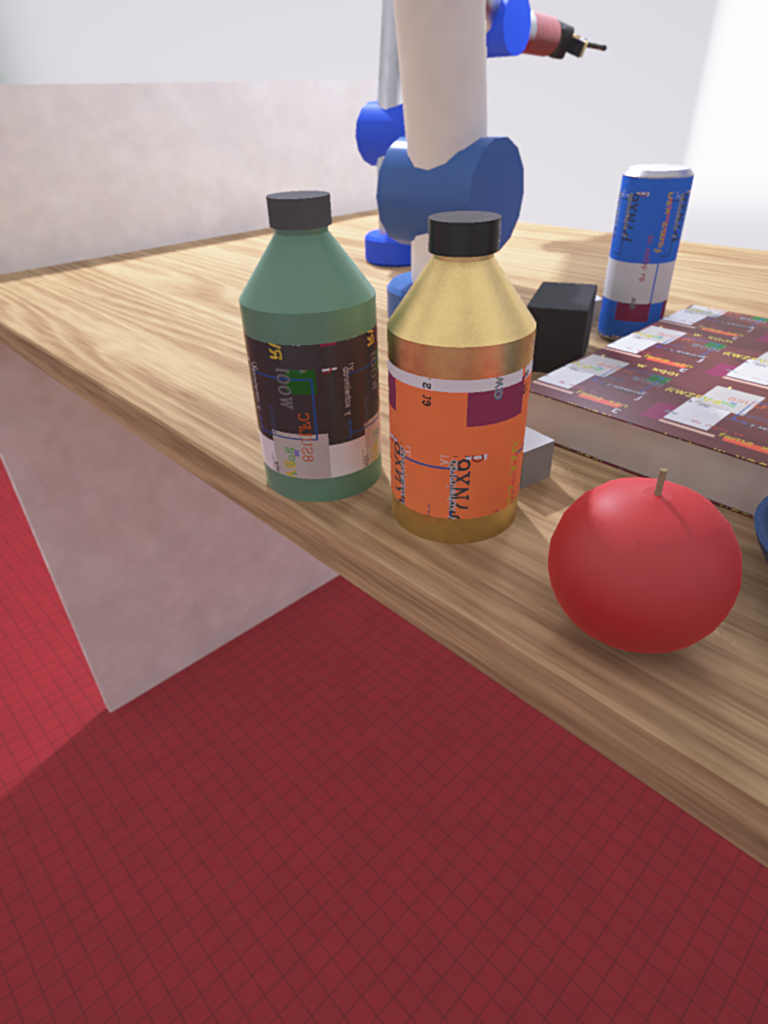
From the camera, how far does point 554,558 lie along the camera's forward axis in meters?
0.238

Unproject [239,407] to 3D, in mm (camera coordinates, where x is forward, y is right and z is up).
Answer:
(455, -106, 77)

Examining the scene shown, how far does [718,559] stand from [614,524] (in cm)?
3.5

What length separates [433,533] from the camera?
0.308 metres

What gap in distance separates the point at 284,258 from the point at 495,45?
2.499 feet

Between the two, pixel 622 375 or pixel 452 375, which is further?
pixel 622 375

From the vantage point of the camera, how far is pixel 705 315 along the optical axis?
1.657 ft

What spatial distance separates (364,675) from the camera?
52.61 inches

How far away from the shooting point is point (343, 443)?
1.078 feet

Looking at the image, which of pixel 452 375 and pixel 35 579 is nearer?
pixel 452 375

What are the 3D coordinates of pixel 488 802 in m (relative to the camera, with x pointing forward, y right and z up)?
(1.088, 0.183, -0.510)

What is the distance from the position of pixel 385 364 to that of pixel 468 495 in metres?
0.258

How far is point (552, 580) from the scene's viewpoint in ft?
0.793

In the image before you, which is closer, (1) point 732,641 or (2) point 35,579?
(1) point 732,641

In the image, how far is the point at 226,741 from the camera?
1.208m

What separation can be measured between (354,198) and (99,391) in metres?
0.882

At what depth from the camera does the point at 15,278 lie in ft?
2.719
